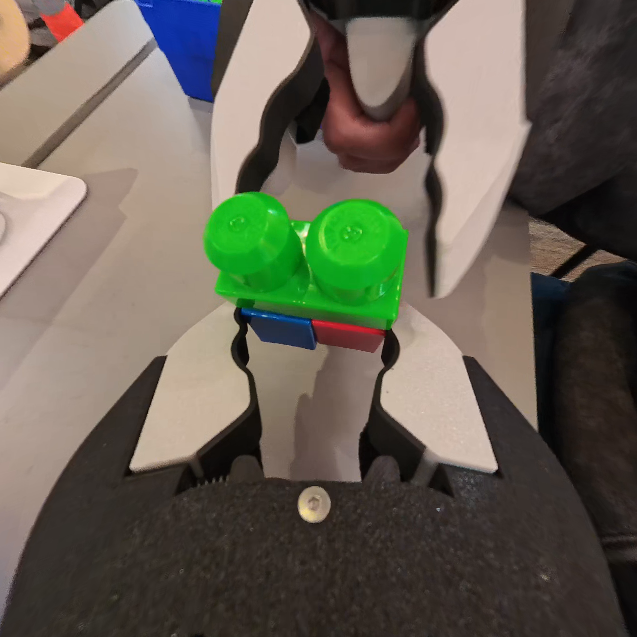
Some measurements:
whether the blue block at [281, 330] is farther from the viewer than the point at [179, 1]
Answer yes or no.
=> No.
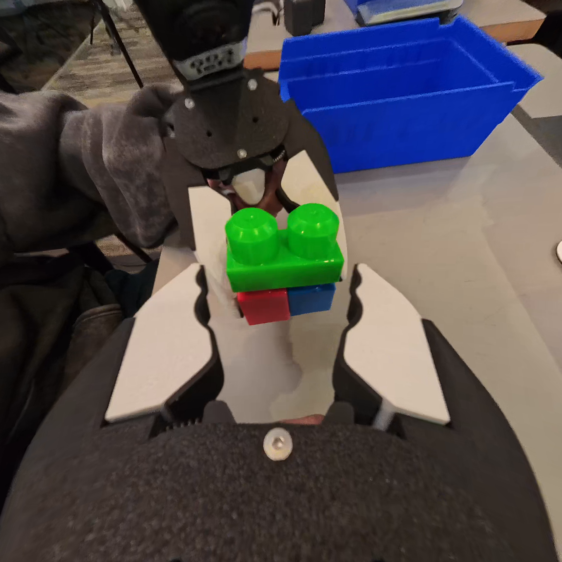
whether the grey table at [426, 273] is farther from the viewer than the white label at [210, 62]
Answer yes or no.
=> Yes.
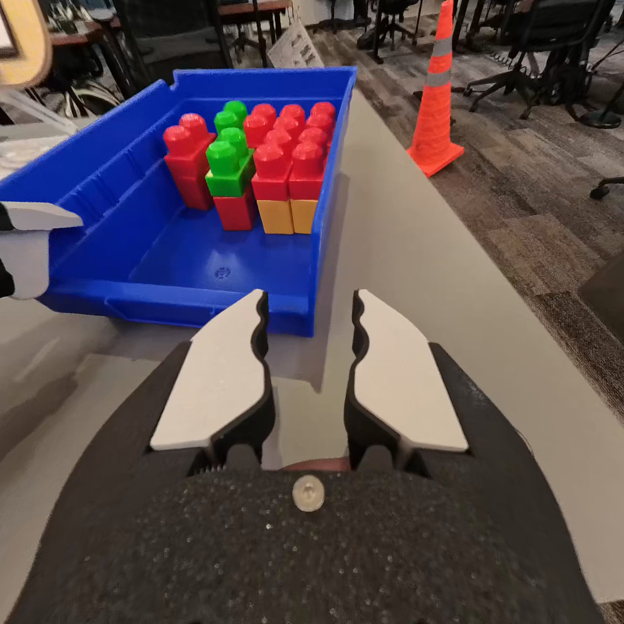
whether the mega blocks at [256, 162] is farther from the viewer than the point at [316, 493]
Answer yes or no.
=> Yes.
